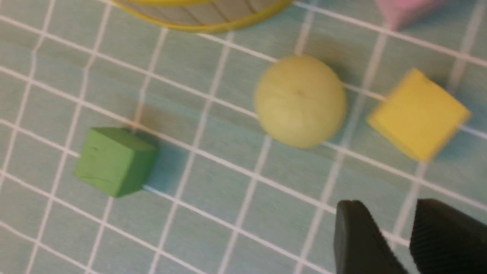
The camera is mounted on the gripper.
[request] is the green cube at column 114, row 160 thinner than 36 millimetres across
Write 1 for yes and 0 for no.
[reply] 0
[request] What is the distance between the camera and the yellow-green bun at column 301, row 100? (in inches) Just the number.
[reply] 7.9
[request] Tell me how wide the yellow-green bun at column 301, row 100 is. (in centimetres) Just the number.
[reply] 5.8
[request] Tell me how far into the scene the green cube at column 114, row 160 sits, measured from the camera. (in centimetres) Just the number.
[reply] 22.8
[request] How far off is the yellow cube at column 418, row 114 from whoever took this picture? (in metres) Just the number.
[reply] 0.189
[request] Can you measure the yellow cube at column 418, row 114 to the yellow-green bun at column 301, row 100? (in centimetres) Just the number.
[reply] 6.4
